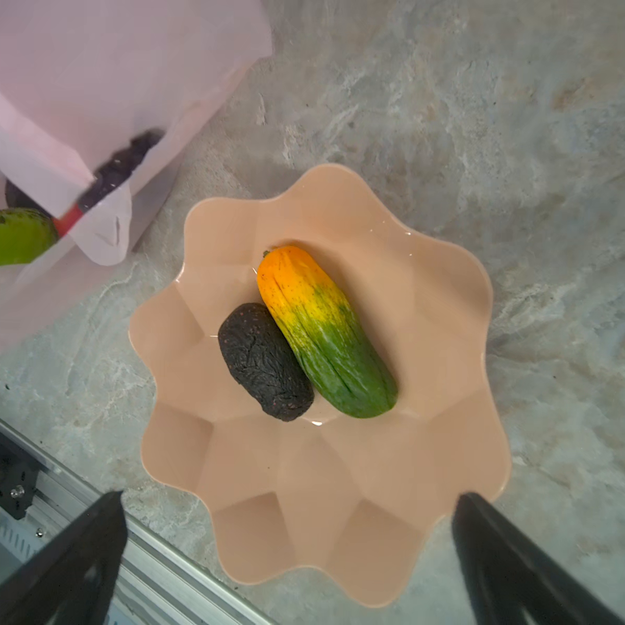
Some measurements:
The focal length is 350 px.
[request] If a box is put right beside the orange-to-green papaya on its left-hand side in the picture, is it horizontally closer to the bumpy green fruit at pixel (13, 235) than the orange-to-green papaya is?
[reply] yes
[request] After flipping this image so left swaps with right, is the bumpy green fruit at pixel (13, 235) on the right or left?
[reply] right
